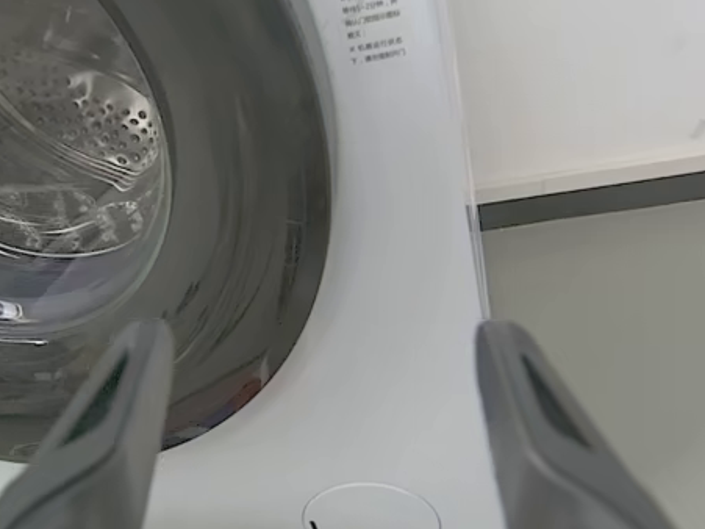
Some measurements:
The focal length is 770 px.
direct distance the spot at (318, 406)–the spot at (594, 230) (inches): 26.3
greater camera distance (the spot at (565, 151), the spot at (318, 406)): spot at (565, 151)
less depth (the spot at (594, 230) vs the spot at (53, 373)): spot at (53, 373)
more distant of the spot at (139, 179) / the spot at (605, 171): spot at (605, 171)
